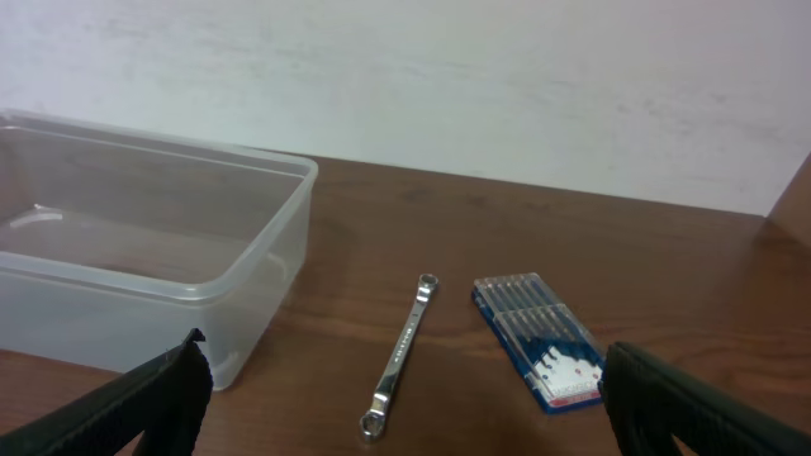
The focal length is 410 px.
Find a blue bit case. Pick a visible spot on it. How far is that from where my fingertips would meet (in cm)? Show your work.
Where the fingertips would meet: at (400, 377), depth ≈ 9.5 cm
Blue bit case: at (539, 341), depth ≈ 33.2 cm
Forward = object depth - fingertip depth = 33.2 - 9.5 = 23.7 cm
Right of the fingertips ≈ 11.2 cm
Down from the fingertips ≈ 5.9 cm
Straight-line distance = √(forward² + right² + down²) = √(23.7² + 11.2² + 5.9²) = 26.9 cm
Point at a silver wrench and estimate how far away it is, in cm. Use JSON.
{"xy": [399, 355], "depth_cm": 31.4}
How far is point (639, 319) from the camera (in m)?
0.385
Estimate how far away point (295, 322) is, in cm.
33.2
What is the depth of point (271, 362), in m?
0.296
